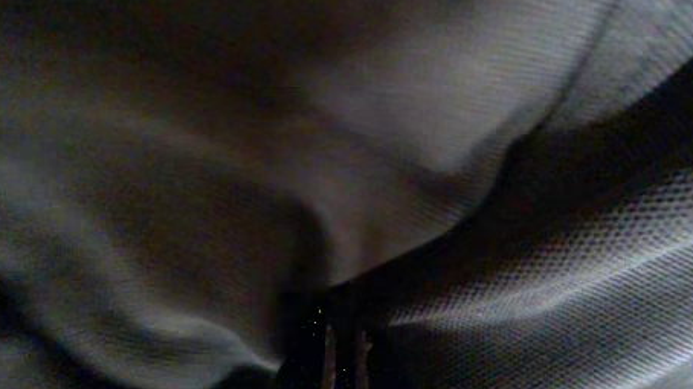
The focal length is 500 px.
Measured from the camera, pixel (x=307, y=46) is 7.0 centimeters away.
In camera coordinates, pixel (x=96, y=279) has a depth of 9.3 centimeters.
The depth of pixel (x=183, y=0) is 6.5 centimeters.
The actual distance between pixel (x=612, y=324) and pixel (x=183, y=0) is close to 9.4 centimeters.
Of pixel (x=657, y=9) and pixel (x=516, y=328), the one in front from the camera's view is pixel (x=657, y=9).
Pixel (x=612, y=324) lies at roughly 9.5 centimeters from the camera.
